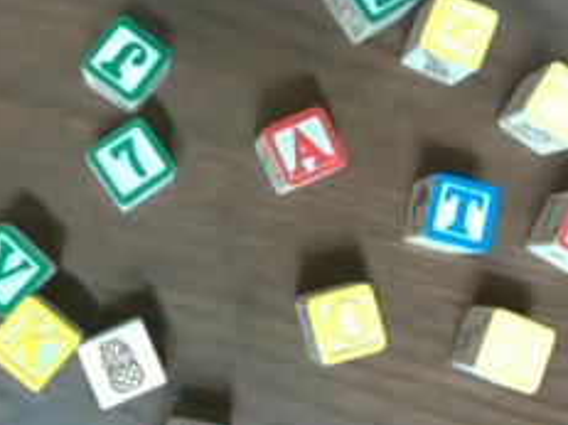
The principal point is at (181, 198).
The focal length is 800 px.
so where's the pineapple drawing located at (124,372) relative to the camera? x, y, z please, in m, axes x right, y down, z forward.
(-0.025, 0.075, 0.343)
